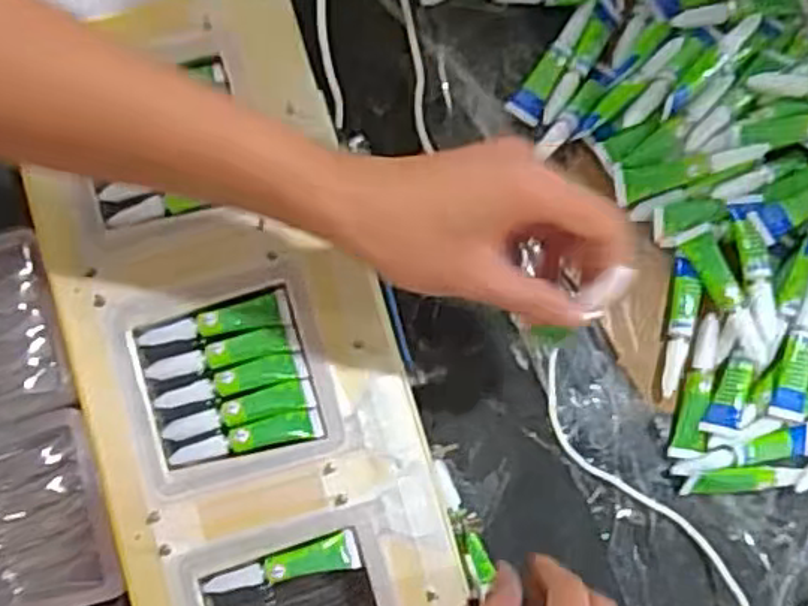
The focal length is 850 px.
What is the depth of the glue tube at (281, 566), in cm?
44.5
